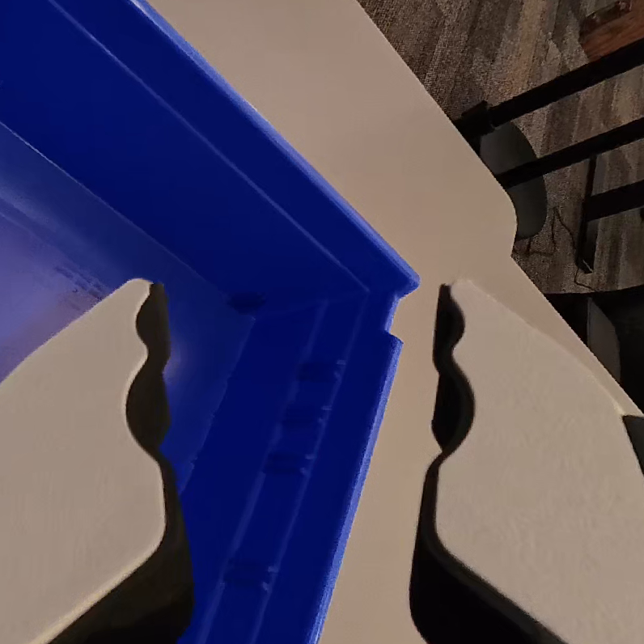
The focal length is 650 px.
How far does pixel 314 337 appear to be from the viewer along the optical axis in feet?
1.049

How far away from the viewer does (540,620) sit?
2.59 inches

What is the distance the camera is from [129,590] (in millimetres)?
68

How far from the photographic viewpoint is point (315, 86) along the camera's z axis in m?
0.432

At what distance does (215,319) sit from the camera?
13.48 inches

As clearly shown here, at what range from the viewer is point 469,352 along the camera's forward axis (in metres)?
0.105

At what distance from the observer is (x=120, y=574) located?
6.9cm

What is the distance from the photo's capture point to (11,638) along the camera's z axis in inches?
2.48
